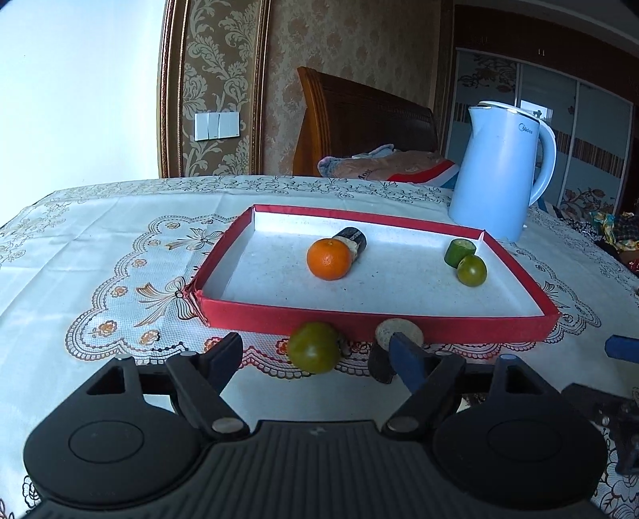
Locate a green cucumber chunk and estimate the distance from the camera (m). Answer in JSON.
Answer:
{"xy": [459, 252], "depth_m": 0.321}

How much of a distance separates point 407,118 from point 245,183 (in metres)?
1.824

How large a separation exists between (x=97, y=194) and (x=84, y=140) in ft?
0.967

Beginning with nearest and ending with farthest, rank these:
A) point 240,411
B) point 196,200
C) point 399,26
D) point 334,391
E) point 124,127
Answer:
point 240,411 < point 334,391 < point 196,200 < point 124,127 < point 399,26

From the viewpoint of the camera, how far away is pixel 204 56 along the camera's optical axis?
716mm

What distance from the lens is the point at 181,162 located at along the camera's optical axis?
0.824 metres

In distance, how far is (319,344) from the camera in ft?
0.589

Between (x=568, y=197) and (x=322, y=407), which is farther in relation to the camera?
(x=568, y=197)

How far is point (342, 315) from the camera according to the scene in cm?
19.7

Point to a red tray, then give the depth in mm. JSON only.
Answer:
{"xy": [360, 319], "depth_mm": 199}

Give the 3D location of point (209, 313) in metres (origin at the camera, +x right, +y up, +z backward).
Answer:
(-0.076, -0.034, -0.203)

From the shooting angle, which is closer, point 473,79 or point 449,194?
point 449,194

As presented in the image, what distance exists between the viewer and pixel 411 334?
184 mm

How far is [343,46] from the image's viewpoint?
1.241 metres

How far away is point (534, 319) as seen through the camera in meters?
0.205

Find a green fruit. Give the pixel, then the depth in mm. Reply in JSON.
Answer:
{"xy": [314, 347], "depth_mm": 178}

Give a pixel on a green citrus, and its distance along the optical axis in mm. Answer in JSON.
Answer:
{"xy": [472, 270], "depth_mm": 285}

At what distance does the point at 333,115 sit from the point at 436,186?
0.638 m

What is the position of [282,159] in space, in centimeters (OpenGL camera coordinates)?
(-14.7, 46.1, -124.1)

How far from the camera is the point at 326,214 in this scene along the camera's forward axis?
366mm

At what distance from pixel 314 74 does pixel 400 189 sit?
84.0 cm
